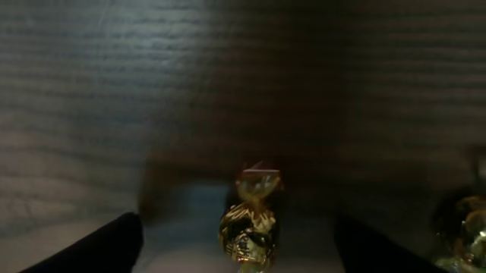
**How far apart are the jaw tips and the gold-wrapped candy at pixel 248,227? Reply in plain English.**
From the fingertips, the distance to the gold-wrapped candy at pixel 248,227 comes to 0.8 centimetres.

